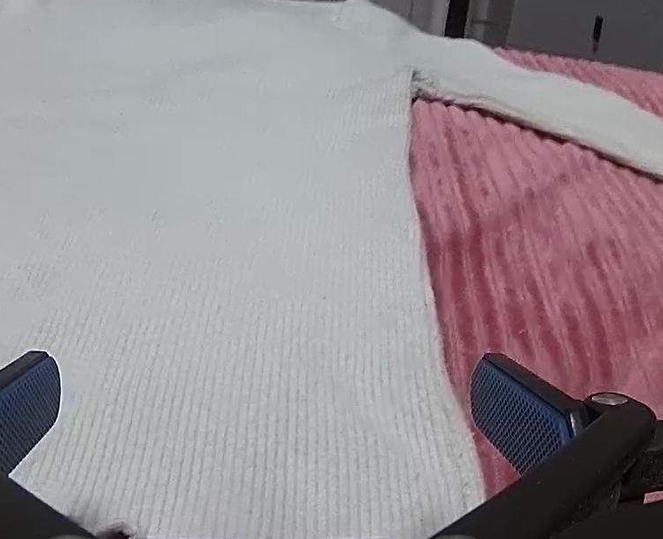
Which of these is closer to the viewer: pixel x=502, y=112 or pixel x=648, y=461? Tell me briefly. pixel x=648, y=461
How far is it from pixel x=354, y=430 over to pixel x=188, y=486? Tell me briefly. Looks like 61 millimetres.
What distance is pixel x=7, y=300 from the camera at? Tell me briefly. 257 millimetres.
Report the depth value at pixel x=431, y=480. Tell me briefly. Maybe 218 millimetres.
Please estimate how far pixel x=431, y=480 lies from pixel x=176, y=486. Answer in a sentence. The distance is about 85 millimetres.
